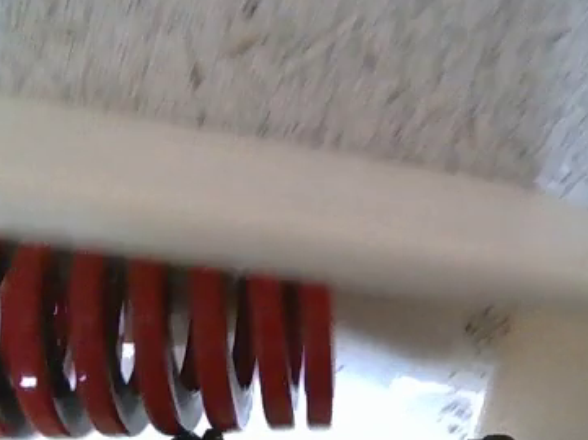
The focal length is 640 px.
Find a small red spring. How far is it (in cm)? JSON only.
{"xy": [17, 330], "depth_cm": 8.7}
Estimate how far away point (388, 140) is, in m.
0.108
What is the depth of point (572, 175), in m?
0.114
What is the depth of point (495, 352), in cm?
12.3
